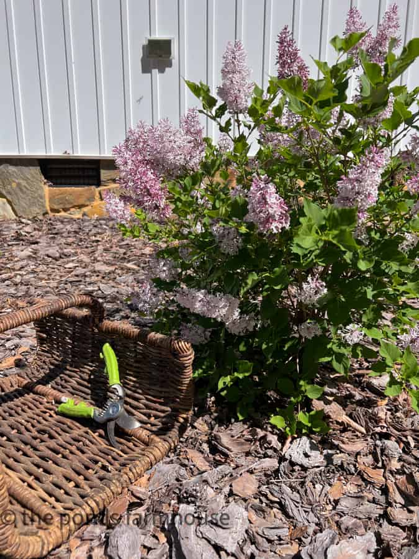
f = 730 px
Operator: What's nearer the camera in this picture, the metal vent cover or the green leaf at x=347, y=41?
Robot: The green leaf
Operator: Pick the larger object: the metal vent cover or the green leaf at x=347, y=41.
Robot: The metal vent cover
